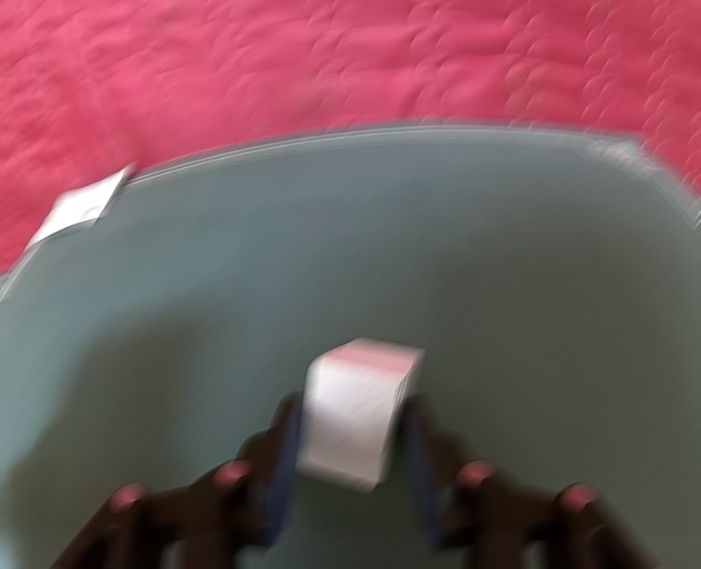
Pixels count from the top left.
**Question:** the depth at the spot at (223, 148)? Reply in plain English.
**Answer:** 14.5 inches from the camera.

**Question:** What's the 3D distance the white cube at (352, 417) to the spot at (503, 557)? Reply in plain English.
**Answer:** About 2.7 inches apart.

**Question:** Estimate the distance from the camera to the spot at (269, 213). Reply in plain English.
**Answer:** Approximately 9.7 inches.

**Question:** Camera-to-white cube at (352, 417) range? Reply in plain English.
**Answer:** Estimated at 4.2 inches.

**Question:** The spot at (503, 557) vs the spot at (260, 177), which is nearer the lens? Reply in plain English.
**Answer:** I'd say the spot at (503, 557).

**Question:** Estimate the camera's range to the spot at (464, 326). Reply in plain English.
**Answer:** About 6.1 inches from the camera.

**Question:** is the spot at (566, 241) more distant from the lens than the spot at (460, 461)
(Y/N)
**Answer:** Y.

